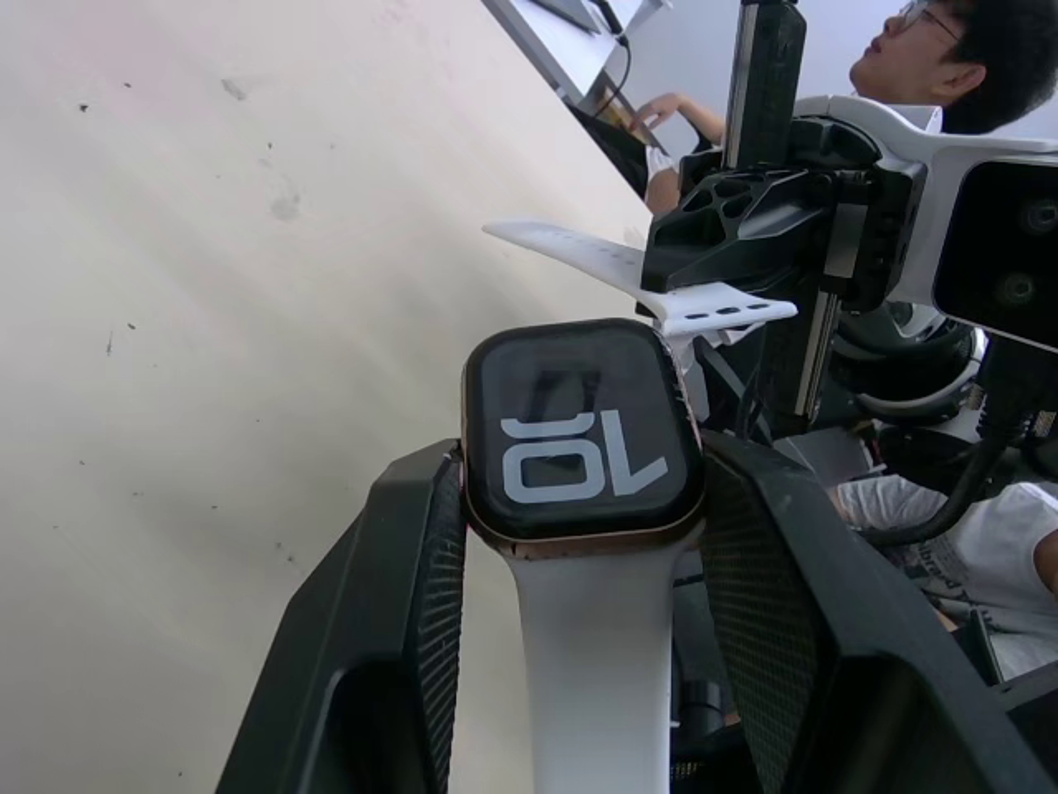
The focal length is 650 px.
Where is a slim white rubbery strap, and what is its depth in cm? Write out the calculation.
Pixel: (597, 612)
Endpoints: (529, 682), (670, 667)
Size in pixels = √((670 - 529)² + (682 - 667)²) = 142 px
Real size ≈ 2.0 cm
Depth = focal length · real size / size in pixels = 650 · 2.0 / 142 = 9.2 cm
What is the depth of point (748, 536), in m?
0.076
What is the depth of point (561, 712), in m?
0.091
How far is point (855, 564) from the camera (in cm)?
6.2
